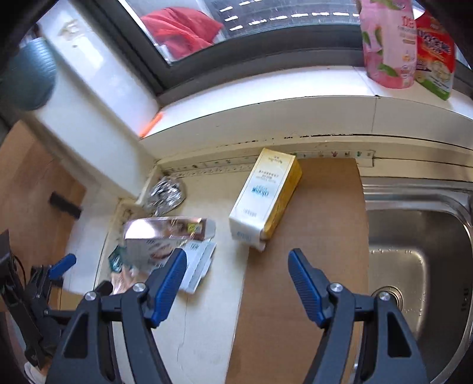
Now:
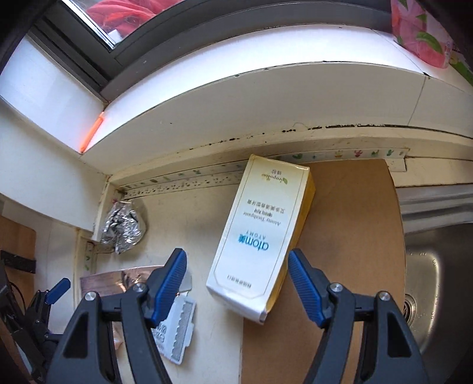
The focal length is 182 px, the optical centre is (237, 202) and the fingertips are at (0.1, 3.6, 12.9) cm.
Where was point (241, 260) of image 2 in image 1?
[252, 202]
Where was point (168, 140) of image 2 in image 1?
[212, 137]
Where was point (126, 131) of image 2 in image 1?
[179, 130]
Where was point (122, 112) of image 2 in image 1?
[177, 116]
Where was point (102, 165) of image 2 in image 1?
[154, 151]
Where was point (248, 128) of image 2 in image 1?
[263, 134]
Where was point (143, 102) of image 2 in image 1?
[194, 111]
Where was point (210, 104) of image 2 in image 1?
[241, 118]
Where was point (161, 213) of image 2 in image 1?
[198, 188]
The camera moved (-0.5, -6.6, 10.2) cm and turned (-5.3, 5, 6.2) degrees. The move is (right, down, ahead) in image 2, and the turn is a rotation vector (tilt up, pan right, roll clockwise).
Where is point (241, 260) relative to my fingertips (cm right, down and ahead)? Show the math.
Match in image 1: (252, 202)
Lens distortion: small
Without the rotation = (252, 202) rotated by (5.3, -5, -6.2) degrees = (235, 184)
Parallax in y = 184 − 260 = -76 px
Pixels from centre = 184 − 202 = -18 px
Depth = (focal length × move down − pixels from centre × move ahead) / parallax = (182 × (-6.6) − (-18) × 10.2) / (-76) = (-1201.2 − (-183.6)) / (-76) = -1017.6 / (-76) = 13.4 cm
Right of the camera ≈ 0.4 cm
Down from the camera ≈ 4.5 cm
From the fingertips = (right, down, depth) − fingertips = (0.4, 4.5, 13.4) − (0.1, 3.6, 12.9) = (0.3, 0.9, 0.5) cm
Between the fingers? yes
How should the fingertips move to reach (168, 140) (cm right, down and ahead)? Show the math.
Match in image 1: (212, 137)
Lens distortion: small
Without the rotation = (212, 137) rotated by (5.3, -5, -6.2) degrees = (186, 120)
Parallax in y = 120 − 140 = -20 px
Pixels from centre = 120 − 202 = -82 px
Depth = (focal length × move down − pixels from centre × move ahead) / parallax = (182 × (-6.6) − (-82) × 10.2) / (-20) = (-1201.2 − (-836.4)) / (-20) = -364.8 / (-20) = 18.2 cm
Right of the camera ≈ -7.5 cm
Down from the camera ≈ -6.9 cm
From the fingertips = (right, down, depth) − fingertips = (-7.5, -6.9, 18.2) − (0.1, 3.6, 12.9) = (-7.6, -10.5, 5.3) cm
Between the fingers? no
